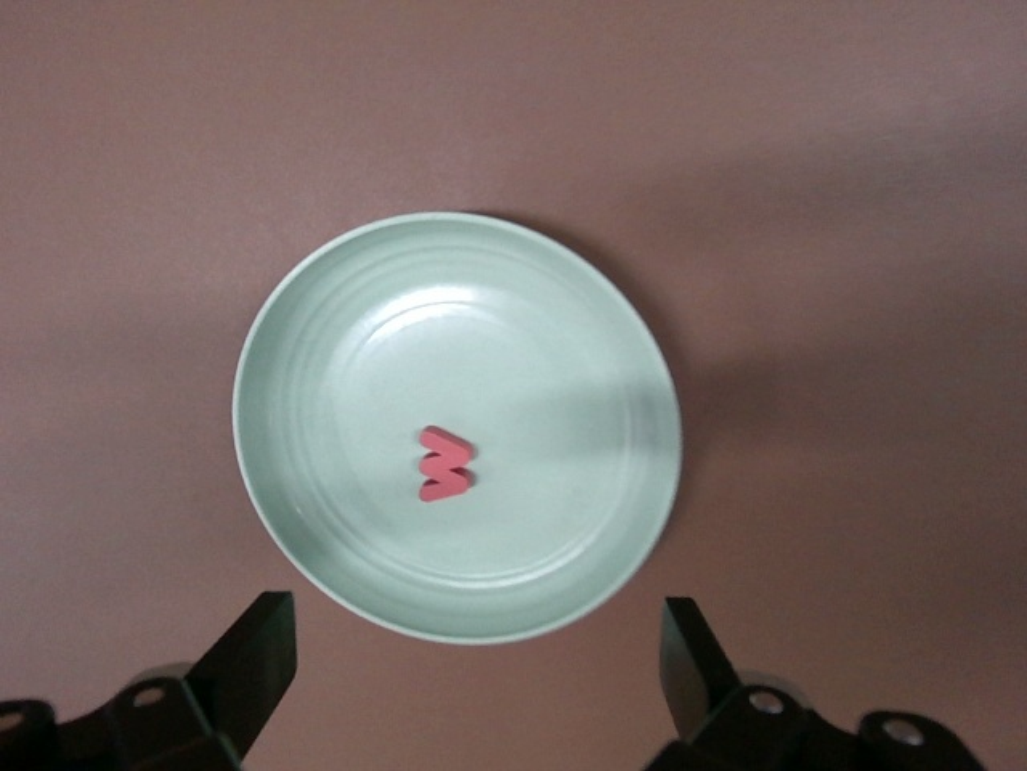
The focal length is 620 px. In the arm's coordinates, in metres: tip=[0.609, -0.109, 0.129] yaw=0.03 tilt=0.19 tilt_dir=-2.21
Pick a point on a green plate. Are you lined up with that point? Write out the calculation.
Green plate: at (466, 325)
Where the gripper would land: (530, 458)
Gap right in the picture ≈ -0.027 m
Gap up in the picture ≈ 0.063 m
Picture right, in the arm's axes = (cos(yaw), sin(yaw)) = (cos(0.03), sin(0.03)) = (1.000, 0.030)
Picture up, in the arm's axes = (-sin(yaw), cos(yaw)) = (-0.030, 1.000)
Move = gap right · picture right + gap up · picture up = -0.027 · (1.000, 0.030) + 0.063 · (-0.030, 1.000) = (-0.029, 0.062) m
Goal = tip + move = (0.609, -0.109) + (-0.029, 0.062) = (0.580, -0.047) m
Length of the move = √((-0.029)² + 0.062²) = 0.068 m
Lined up (within 0.02 m)? 0.068 ≥ 0.02, so no
